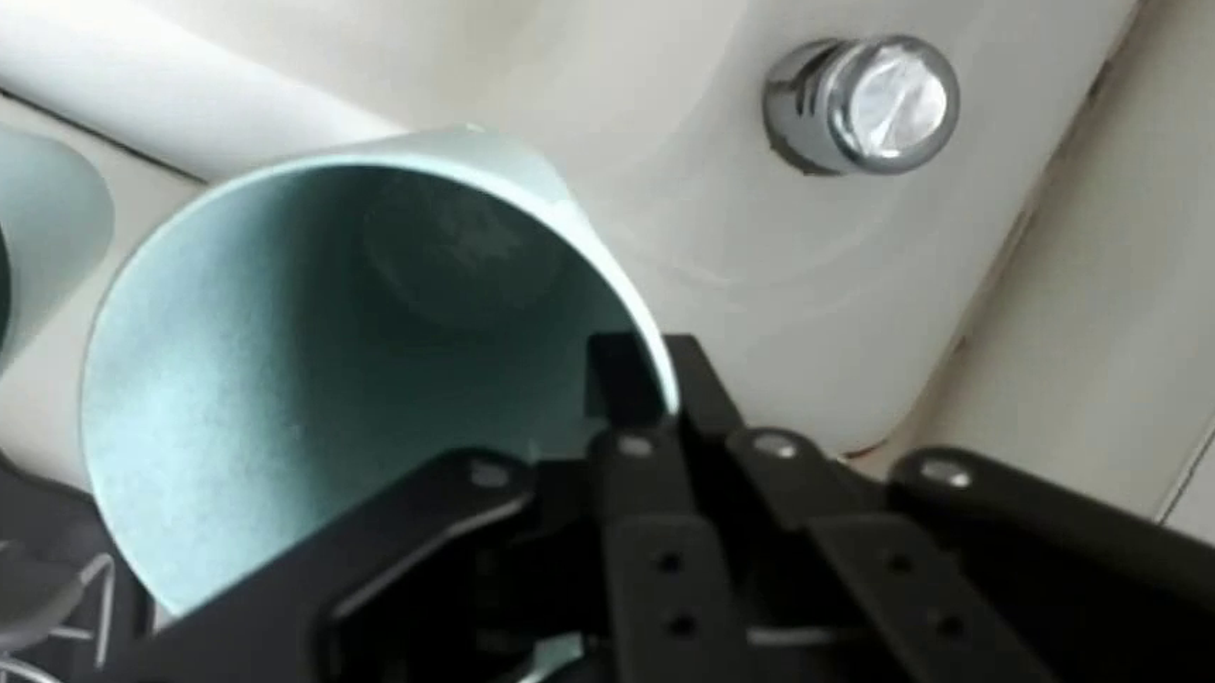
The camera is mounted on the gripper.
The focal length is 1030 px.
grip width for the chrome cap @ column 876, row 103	3.9 centimeters.
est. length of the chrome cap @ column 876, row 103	6.3 centimeters.
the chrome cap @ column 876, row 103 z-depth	29.8 centimeters.
